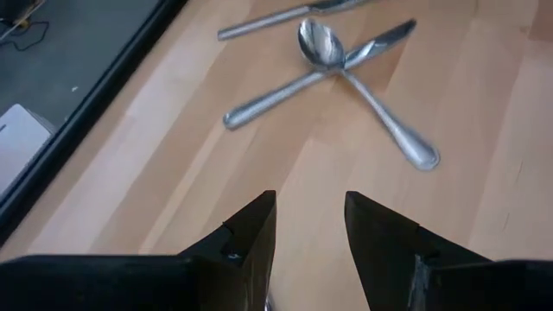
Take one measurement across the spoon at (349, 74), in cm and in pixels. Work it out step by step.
Physical span: about 17.5 cm
Edge pixels: (300, 25), (437, 162)
Span in pixels = sqrt((437 - 300)^2 + (162 - 25)^2) = 194 px
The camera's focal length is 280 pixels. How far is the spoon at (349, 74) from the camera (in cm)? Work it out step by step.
Depth = focal length * physical span / span in pixels = 280 * 17.5 / 194 = 25.3 cm
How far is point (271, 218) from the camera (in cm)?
9.0
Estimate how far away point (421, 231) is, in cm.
7.1
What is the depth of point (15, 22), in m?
2.152
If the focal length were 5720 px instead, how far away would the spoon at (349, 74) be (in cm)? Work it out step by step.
Depth = focal length * physical span / span in pixels = 5720 * 17.5 / 194 = 516.0 cm
